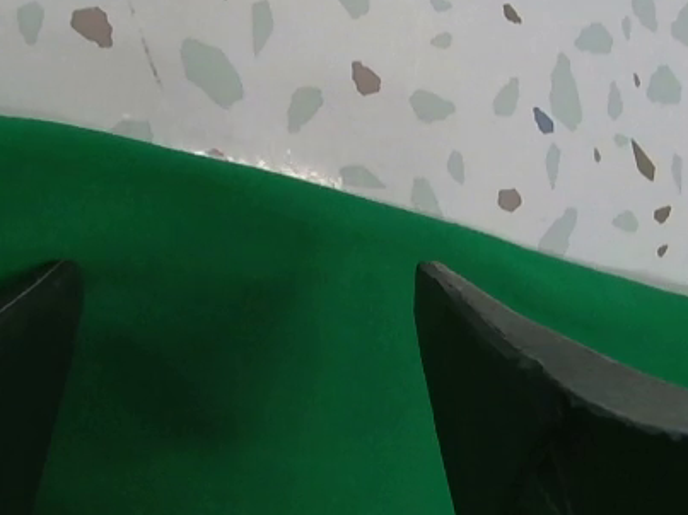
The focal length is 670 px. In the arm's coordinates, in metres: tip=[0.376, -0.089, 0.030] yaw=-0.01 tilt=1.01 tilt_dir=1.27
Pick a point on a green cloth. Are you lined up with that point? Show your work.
Green cloth: pixel (244, 427)
Where the gripper would land if lowered straight down: (212, 272)
Error right in the image: about 0.010 m
Error up in the image: about -0.040 m
Image right, in the arm's axes = (cos(yaw), sin(yaw)) = (cos(-0.01), sin(-0.01)) = (1.000, -0.010)
Image up, in the arm's axes = (-sin(yaw), cos(yaw)) = (0.010, 1.000)
Move = error right * image right + error up * image up = 0.010 * (1.000, -0.010) + (-0.040) * (0.010, 1.000) = (0.010, -0.040) m
Goal = tip + move = (0.376, -0.089) + (0.010, -0.040) = (0.386, -0.129) m
Distance to move = sqrt(0.010^2 + (-0.040)^2) = 0.041 m
Lined up (within 0.02 m)? 0.041 >= 0.02, so no
